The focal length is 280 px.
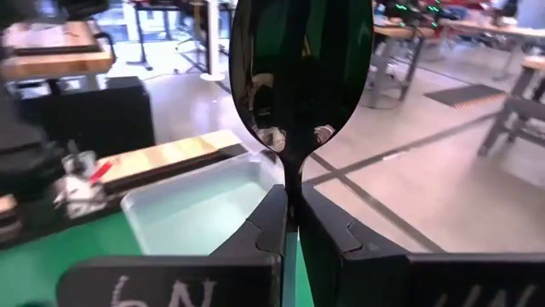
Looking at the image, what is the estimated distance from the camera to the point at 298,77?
0.086 meters

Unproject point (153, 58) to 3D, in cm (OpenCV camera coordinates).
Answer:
(-163.8, -131.3, 384.8)

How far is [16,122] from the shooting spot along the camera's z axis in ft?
1.214

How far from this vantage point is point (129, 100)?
1405mm

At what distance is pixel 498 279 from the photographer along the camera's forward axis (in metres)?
0.035

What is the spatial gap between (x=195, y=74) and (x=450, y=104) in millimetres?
3200

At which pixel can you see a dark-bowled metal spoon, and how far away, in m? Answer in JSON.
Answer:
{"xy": [300, 72], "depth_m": 0.085}

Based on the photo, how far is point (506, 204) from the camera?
1.832 metres

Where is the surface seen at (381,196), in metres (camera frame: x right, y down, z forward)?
(0.728, 0.291, 1.824)

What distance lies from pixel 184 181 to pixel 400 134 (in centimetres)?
249.9

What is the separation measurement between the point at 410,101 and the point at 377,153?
55.25 inches

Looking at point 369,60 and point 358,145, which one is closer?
point 369,60

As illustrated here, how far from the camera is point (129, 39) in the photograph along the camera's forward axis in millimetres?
3941

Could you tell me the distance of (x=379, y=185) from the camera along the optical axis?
1.919m

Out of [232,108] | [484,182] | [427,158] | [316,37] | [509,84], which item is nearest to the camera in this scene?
[316,37]

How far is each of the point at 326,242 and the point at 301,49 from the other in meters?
0.056

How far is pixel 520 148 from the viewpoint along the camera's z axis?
97.34 inches

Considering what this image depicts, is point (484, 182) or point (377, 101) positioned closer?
point (484, 182)
